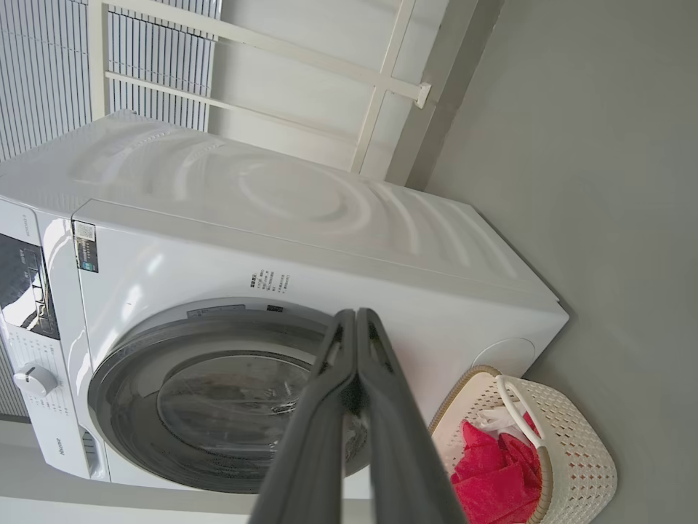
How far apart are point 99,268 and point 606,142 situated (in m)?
0.72

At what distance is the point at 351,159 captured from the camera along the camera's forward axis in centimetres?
128.8

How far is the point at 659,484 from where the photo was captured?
38.7cm

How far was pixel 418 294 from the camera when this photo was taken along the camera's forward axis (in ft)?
1.54

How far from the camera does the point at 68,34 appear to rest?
1.04 m

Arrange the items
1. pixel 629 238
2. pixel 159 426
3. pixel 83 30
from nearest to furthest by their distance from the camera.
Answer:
pixel 629 238
pixel 159 426
pixel 83 30

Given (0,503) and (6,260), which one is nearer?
(6,260)

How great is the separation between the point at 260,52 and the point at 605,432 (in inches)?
48.62

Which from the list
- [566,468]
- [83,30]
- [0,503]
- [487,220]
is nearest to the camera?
[566,468]

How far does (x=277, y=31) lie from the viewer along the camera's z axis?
3.510 ft

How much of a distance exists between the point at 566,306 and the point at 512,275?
9.1 cm

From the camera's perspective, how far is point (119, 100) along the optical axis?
1.13 metres

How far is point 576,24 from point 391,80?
570 millimetres

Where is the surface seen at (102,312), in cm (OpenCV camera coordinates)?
(-31.5, 6.5, 44.9)

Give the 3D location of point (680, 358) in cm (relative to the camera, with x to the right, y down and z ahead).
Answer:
(36.7, 10.7, 39.1)

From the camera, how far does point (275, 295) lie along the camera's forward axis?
1.485ft

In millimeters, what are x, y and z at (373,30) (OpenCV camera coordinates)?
(74, -710, 1088)

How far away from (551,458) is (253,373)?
0.40 meters

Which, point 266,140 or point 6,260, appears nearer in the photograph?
point 6,260

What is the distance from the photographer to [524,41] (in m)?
0.78

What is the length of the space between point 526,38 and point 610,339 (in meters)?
0.67

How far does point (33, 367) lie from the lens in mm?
498

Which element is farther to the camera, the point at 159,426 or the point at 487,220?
the point at 487,220
